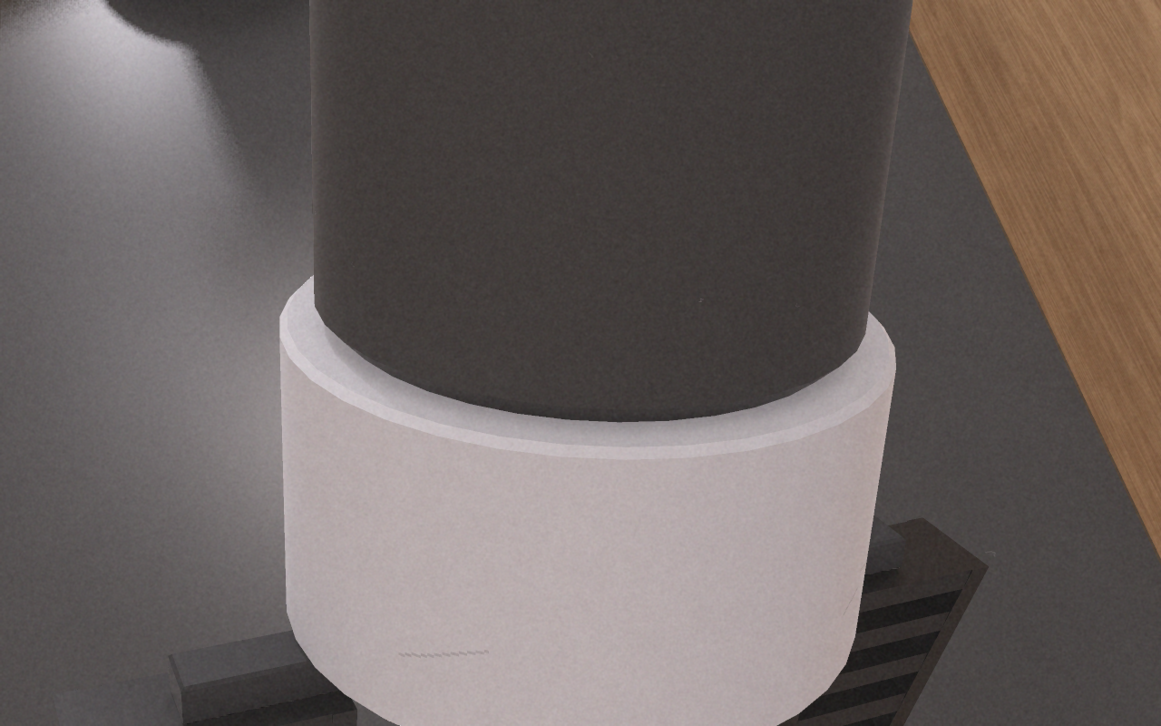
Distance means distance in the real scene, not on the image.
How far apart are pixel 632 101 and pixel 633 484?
4.3 cm

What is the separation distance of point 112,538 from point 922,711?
0.243 meters

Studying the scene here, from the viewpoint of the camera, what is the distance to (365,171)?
0.167 m

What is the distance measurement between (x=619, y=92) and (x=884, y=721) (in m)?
0.144

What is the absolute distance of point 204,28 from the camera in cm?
57.0

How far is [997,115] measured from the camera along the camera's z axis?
1.035 m

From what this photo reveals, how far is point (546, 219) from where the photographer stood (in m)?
0.158

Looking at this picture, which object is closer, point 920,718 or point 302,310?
point 302,310

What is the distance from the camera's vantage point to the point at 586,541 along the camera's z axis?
0.167 m

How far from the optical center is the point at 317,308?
188 millimetres

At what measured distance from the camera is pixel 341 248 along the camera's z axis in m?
0.175

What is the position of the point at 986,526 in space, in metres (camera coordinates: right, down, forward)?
(0.123, 0.050, 0.444)

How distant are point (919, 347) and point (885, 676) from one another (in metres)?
0.252

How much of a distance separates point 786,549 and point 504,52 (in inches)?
2.70

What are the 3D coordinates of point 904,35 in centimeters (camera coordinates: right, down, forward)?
(3.9, -3.9, 17.4)

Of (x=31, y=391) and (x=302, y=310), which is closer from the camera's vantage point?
(x=302, y=310)

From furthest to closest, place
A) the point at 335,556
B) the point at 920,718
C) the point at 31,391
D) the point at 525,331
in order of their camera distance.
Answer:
the point at 31,391 > the point at 920,718 > the point at 335,556 > the point at 525,331

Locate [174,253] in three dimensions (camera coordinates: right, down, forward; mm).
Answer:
(-140, -38, 504)

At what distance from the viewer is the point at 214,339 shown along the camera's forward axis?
483mm

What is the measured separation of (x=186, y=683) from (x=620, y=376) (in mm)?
75

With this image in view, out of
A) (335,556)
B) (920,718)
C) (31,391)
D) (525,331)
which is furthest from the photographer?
(31,391)

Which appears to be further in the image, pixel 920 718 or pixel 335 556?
pixel 920 718

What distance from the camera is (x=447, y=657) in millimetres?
177
